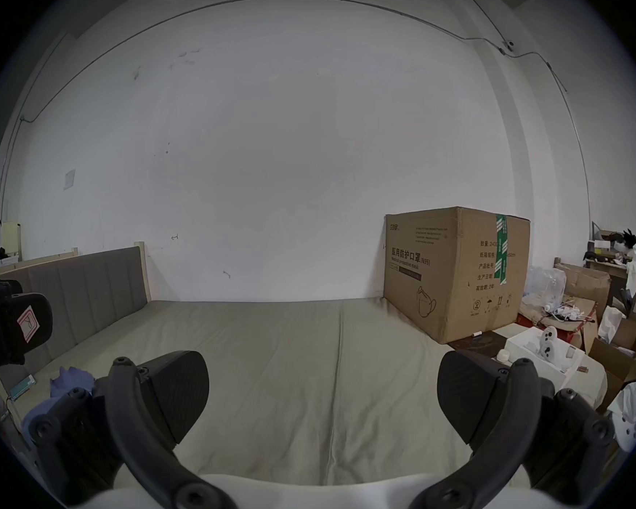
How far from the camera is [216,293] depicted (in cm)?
111.9

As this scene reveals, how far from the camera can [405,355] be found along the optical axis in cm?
59.0

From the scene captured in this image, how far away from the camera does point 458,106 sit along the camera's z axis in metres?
1.071

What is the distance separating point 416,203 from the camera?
117.6 cm

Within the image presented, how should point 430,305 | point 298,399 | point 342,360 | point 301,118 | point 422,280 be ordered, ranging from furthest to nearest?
point 301,118, point 422,280, point 430,305, point 342,360, point 298,399

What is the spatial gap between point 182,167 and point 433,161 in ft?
5.225

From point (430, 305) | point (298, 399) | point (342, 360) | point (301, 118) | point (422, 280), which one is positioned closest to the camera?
point (298, 399)

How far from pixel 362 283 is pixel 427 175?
0.817 meters

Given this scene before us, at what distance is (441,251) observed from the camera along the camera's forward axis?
2.207 feet

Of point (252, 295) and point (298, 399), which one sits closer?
point (298, 399)

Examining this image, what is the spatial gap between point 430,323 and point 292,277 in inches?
29.79

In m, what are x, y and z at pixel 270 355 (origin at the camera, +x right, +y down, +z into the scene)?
(-0.157, 0.331, 0.617)

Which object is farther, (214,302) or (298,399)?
(214,302)

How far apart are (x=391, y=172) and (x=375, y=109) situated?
434 mm

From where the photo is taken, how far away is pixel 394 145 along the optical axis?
110.7 cm

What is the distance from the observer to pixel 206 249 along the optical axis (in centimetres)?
108.4

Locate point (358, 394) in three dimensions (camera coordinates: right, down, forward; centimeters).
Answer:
(10.1, 35.1, 43.6)

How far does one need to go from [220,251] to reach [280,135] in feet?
2.453

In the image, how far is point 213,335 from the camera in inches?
28.26

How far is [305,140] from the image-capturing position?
41.85 inches

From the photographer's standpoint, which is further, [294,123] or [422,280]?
[294,123]

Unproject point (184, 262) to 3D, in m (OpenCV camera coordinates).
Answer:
(-0.804, 0.048, 1.076)

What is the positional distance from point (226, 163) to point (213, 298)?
79.1cm
